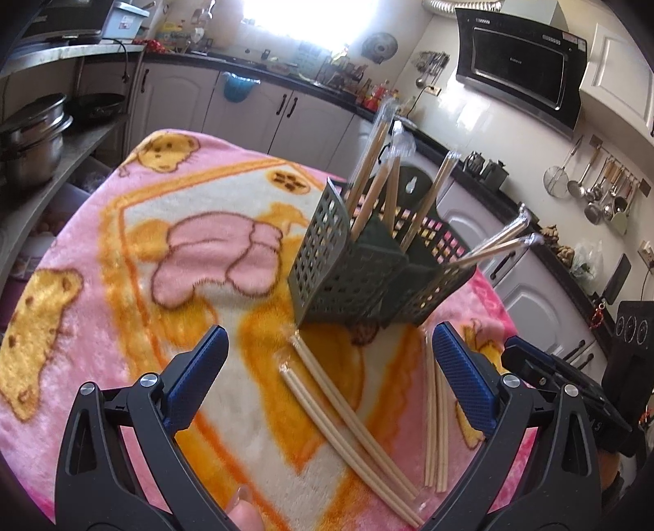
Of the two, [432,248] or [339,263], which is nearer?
[339,263]

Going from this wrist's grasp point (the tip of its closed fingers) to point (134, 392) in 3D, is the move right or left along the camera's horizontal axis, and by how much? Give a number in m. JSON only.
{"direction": "left", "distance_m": 0.061}

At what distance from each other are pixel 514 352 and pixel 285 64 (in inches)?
69.61

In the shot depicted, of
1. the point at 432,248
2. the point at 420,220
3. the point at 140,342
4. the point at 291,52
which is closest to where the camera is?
the point at 140,342

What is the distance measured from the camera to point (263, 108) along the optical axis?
1126 mm

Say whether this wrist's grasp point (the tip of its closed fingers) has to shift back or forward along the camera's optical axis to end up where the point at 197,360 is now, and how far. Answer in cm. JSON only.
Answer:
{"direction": "back", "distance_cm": 4.9}

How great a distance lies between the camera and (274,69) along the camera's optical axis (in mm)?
1241

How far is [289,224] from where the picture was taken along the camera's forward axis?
0.355 metres

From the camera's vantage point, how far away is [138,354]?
0.472 feet

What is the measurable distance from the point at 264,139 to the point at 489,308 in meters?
1.327

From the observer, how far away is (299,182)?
0.484 m

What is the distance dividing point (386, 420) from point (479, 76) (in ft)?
5.852

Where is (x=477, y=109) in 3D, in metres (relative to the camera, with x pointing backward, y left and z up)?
(-1.191, -0.971, 0.975)

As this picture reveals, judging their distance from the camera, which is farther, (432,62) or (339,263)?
(432,62)

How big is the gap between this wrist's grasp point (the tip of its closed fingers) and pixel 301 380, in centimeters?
9.2

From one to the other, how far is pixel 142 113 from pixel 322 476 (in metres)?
1.463

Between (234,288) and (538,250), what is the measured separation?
81.8cm

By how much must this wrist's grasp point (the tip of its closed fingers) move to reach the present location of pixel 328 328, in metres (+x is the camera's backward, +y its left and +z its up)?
(-0.118, -0.002, -0.034)

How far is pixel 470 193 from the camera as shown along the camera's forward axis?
2.598ft

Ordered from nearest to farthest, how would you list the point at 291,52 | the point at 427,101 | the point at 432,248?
the point at 432,248, the point at 291,52, the point at 427,101

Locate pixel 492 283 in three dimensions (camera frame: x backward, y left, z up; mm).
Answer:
(-721, -565, -77)

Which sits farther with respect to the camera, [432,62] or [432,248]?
[432,62]

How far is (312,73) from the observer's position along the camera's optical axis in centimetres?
149.1

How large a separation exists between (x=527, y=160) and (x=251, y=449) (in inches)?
61.87

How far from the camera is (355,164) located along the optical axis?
135.5 cm

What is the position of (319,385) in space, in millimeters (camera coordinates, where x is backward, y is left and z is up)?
(-196, 6, -106)

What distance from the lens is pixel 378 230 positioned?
238mm
